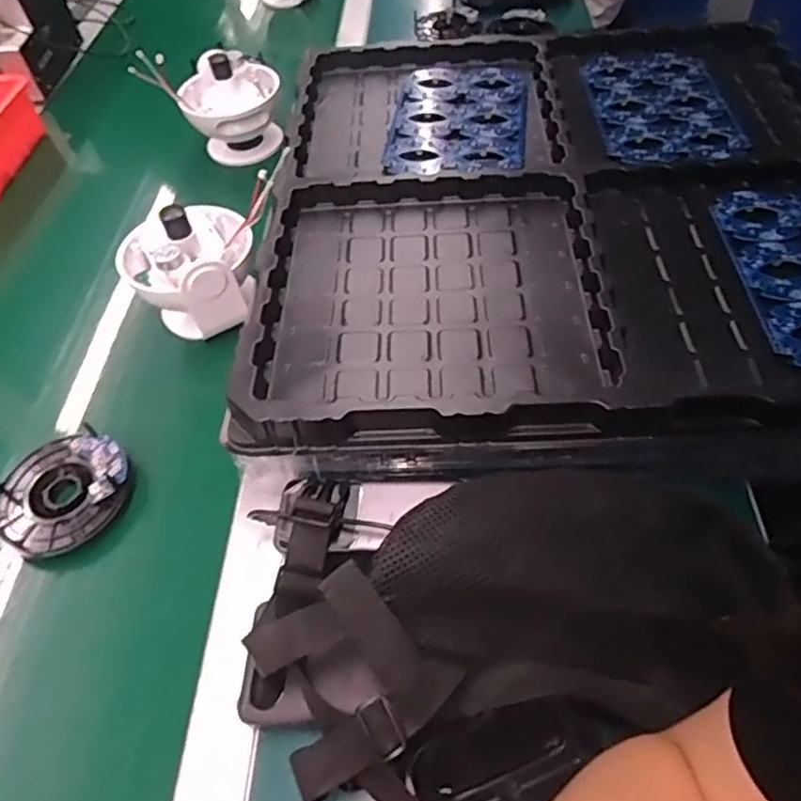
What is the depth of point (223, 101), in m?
0.74
